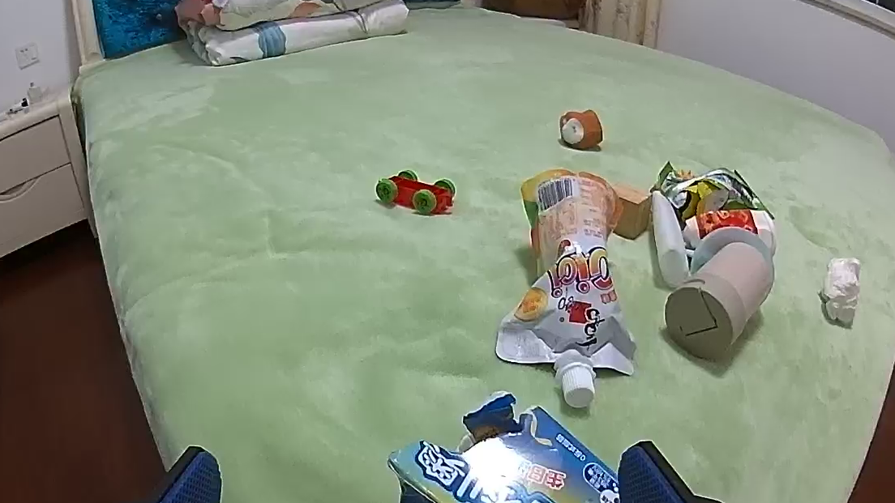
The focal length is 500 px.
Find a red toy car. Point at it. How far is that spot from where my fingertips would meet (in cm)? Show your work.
Where the fingertips would meet: pixel (422, 444), depth ≈ 13.1 cm
Red toy car: pixel (417, 192), depth ≈ 40.7 cm
Forward = object depth - fingertip depth = 40.7 - 13.1 = 27.6 cm
Right of the fingertips ≈ -0.5 cm
Down from the fingertips ≈ -13.5 cm
Distance = sqrt(forward^2 + right^2 + down^2) = sqrt(27.6^2 + (-0.5)^2 + (-13.5)^2) = 30.7 cm
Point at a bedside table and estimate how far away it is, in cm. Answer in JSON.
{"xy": [14, 178], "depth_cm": 110.2}
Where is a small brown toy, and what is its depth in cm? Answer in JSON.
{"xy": [583, 130], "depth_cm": 55.1}
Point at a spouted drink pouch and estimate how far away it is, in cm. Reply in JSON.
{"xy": [569, 275], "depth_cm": 26.3}
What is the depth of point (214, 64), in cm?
116.5
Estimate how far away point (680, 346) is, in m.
0.279
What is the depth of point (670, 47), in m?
1.928
